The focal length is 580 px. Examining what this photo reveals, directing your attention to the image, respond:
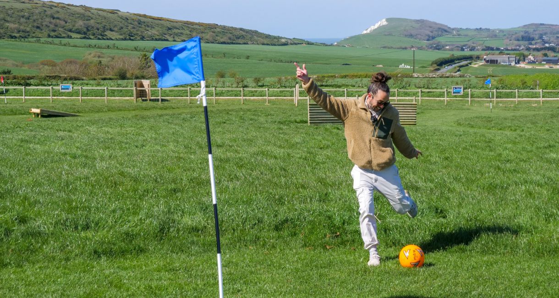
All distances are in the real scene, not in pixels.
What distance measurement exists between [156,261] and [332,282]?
87.7 inches

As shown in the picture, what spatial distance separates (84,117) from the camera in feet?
93.2

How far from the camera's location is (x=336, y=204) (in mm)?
9344

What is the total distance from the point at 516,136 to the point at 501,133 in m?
1.41

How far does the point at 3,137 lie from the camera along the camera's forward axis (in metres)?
17.4

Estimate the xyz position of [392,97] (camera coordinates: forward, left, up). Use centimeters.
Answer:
(5050, -996, 449)

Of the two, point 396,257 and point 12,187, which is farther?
point 12,187

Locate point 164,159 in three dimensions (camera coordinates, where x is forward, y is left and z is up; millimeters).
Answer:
(13734, 2741, -246)

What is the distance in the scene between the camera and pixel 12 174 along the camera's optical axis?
10945 millimetres

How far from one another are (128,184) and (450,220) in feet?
18.8

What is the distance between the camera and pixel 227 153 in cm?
1497

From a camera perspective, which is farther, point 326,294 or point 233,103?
point 233,103

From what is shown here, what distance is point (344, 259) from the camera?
7102 millimetres

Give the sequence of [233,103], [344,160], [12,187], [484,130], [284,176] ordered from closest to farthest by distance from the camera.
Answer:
[12,187]
[284,176]
[344,160]
[484,130]
[233,103]

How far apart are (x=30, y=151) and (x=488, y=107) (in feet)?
122

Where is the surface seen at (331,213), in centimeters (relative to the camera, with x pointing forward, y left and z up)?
(872, -80, -98)

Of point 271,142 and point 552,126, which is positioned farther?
point 552,126

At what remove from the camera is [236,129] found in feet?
72.6

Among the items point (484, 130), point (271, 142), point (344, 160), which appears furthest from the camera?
point (484, 130)

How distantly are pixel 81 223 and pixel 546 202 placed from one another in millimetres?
7263

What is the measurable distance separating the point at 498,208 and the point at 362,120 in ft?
11.6

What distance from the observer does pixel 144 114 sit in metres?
31.9

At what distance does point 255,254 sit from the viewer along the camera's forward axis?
24.3 ft
